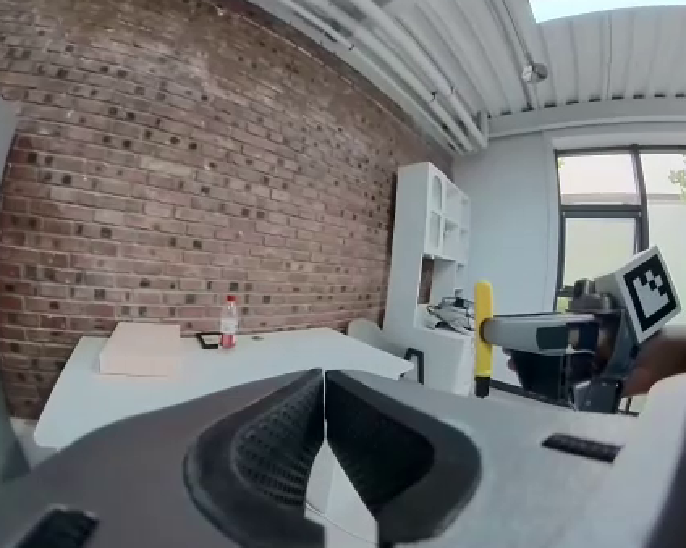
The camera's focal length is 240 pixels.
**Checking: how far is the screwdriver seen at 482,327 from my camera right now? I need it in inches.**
Estimated at 9 inches.

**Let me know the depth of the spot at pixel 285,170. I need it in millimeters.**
Depth: 1164 millimeters.

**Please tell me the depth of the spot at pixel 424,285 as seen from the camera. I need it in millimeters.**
Its depth is about 2259 millimeters.

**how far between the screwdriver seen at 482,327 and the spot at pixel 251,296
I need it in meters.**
1.07 meters

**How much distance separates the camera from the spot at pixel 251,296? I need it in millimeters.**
The camera is 1124 millimeters from the spot at pixel 251,296.

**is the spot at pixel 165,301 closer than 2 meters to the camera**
yep

